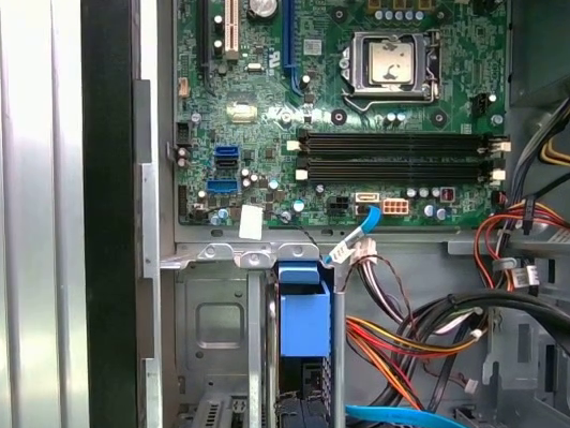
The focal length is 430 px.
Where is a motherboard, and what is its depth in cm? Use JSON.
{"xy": [326, 106], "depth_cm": 31.3}
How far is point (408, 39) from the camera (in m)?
0.309
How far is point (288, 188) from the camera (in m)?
0.314
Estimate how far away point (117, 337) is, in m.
0.160
